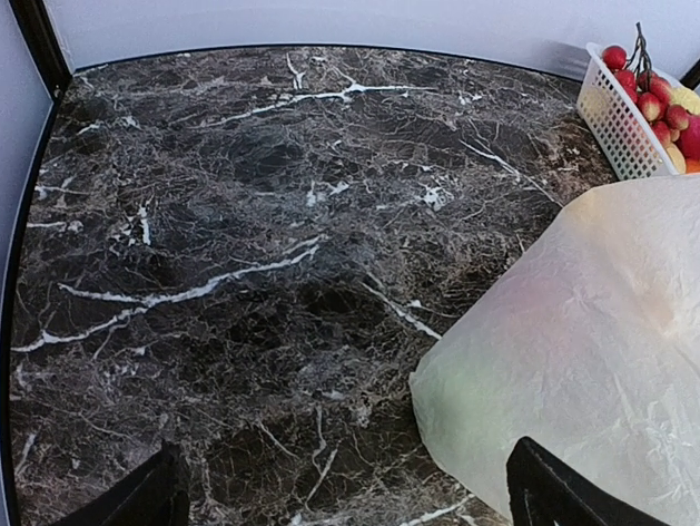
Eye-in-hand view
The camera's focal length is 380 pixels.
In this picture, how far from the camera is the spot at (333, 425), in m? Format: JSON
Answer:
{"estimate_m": 0.257}
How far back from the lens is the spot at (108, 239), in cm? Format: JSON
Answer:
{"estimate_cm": 28.1}
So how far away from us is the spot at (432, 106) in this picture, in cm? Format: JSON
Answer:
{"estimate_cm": 41.9}
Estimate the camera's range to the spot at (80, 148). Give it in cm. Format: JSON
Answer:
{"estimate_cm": 31.2}
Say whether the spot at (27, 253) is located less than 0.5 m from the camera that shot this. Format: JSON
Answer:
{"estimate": true}
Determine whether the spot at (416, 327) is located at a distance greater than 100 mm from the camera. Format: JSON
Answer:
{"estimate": true}
